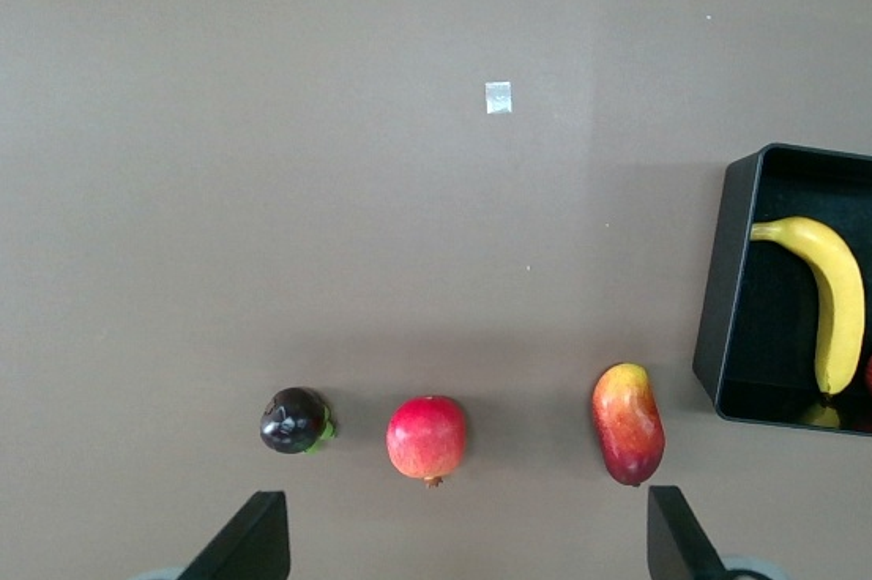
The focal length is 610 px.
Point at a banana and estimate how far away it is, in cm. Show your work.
Position in the image: (811, 240)
Endpoints: (789, 218), (856, 365)
Apparent size = sqrt((856 - 789)**2 + (365 - 218)**2) = 162 px
Real size ~ 16.0 cm
Depth = focal length * real size / apparent size = 610 * 16.0 / 162 = 60.2 cm
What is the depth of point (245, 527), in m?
0.13
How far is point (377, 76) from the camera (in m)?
0.58
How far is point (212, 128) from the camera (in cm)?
58.7
